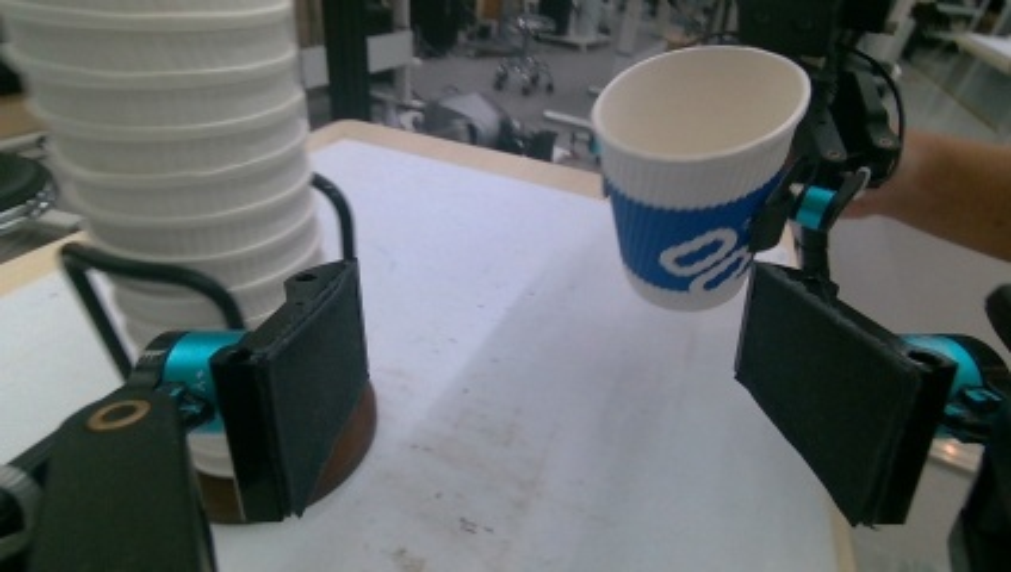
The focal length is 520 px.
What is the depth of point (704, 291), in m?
0.219
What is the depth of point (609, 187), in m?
0.206
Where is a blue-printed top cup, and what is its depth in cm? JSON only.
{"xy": [699, 110], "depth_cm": 21.2}
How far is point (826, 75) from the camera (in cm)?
22.7
